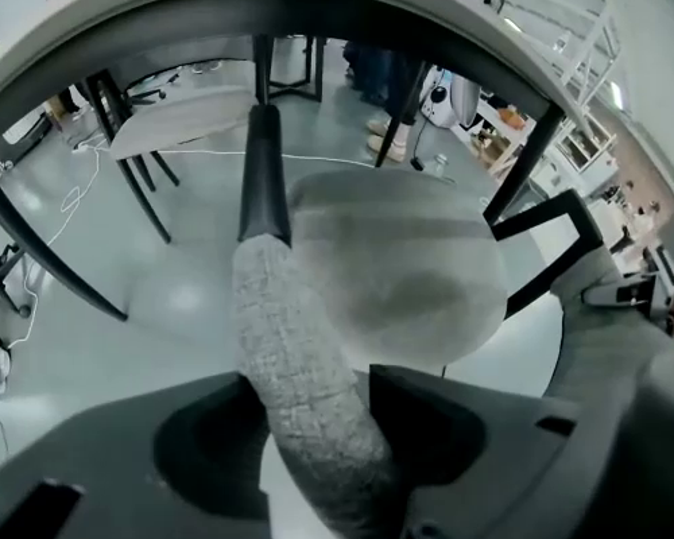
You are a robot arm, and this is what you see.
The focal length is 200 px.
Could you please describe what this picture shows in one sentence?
A wide-angle view from just under a table edge shows grey padded chairs with dark legs on a smooth grey floor, with a fabric-covered part between the dark gripper jaws, a person's legs in the background and cluttered shelves on the right.
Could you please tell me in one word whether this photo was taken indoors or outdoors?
Indoors
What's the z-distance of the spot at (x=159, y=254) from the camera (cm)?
64.5 cm
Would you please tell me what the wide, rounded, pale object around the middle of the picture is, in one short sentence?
It is the padded seat of a chair.
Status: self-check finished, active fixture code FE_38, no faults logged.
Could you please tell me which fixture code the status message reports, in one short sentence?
The active fixture code is FE_38.
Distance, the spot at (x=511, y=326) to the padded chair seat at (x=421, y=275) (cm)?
98.6 cm
